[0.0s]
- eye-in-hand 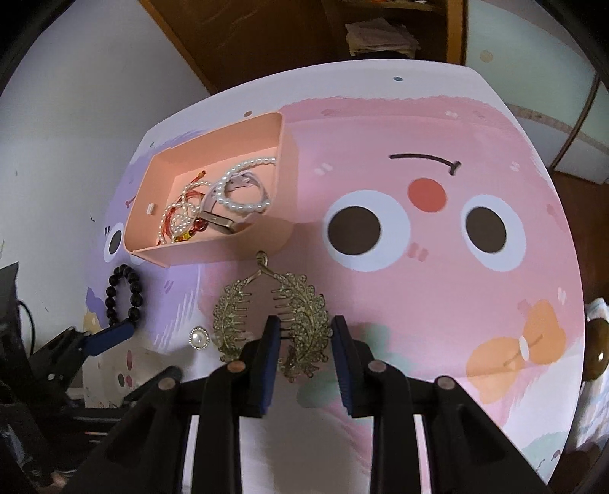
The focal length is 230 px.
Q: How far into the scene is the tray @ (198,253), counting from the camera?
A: 0.176 m
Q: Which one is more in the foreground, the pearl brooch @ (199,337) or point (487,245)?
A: point (487,245)
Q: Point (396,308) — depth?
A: 0.149 m
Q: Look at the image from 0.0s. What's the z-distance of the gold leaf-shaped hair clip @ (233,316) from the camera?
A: 0.132 m
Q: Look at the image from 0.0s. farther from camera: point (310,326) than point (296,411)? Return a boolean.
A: false
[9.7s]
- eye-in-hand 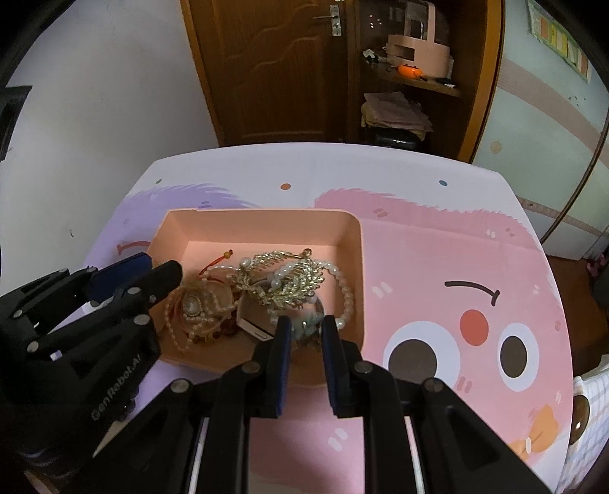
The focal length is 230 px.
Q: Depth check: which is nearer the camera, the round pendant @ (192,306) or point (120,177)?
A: the round pendant @ (192,306)
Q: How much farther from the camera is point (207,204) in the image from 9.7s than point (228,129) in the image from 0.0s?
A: 0.069 m
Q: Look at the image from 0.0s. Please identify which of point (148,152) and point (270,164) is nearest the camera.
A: point (270,164)
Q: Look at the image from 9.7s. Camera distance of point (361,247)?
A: 0.156 m
